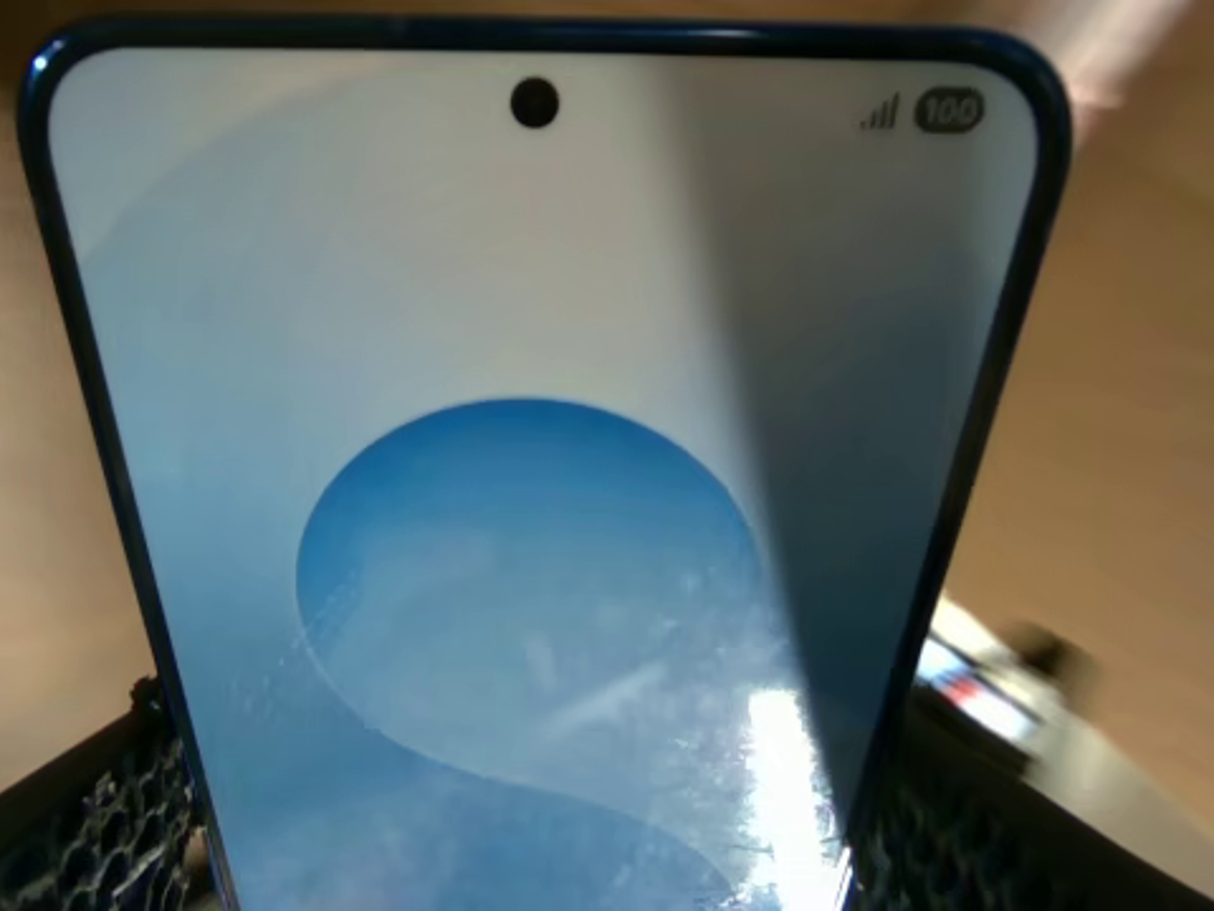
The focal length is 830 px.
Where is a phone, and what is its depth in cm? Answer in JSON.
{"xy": [545, 292], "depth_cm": 6.8}
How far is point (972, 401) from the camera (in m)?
0.071
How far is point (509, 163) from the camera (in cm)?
6.4
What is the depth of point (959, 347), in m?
0.068
